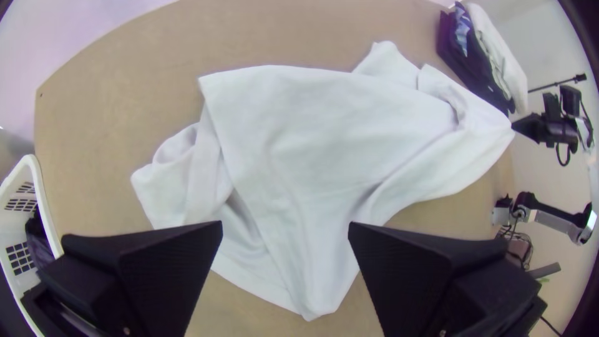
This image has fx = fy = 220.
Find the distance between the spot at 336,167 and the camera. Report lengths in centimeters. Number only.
25.9
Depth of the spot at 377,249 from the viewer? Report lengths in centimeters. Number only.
7.8
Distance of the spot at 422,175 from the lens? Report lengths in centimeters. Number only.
26.1
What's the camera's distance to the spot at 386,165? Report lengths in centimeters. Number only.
26.0
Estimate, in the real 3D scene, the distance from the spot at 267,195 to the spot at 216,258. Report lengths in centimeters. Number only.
9.9
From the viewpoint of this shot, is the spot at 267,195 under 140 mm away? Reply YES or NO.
NO
